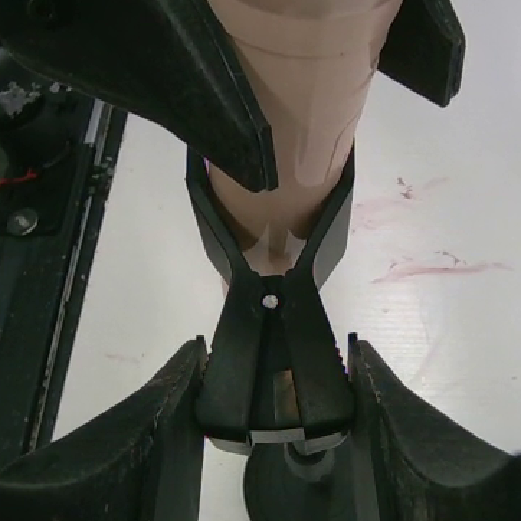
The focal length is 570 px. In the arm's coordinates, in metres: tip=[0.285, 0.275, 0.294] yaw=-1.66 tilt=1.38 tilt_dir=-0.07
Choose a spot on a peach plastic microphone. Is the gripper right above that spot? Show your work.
Peach plastic microphone: at (305, 2)
Spot straight below the gripper: (281, 354)
Offset right in the image ≈ 0.015 m
Offset up in the image ≈ 0.016 m
Image right, in the arm's axes = (cos(yaw), sin(yaw)) = (cos(-1.66), sin(-1.66)) = (-0.089, -0.996)
Image up, in the arm's axes = (-sin(yaw), cos(yaw)) = (0.996, -0.089)
Move = offset right · image right + offset up · image up = 0.015 · (-0.089, -0.996) + 0.016 · (0.996, -0.089) = (0.015, -0.016) m
Goal = tip + move = (0.285, 0.275) + (0.015, -0.016) = (0.300, 0.259) m
Distance to move = √(0.015² + (-0.016)²) = 0.022 m
Lined up (within 0.02 m)? 0.022 ≥ 0.02, so no
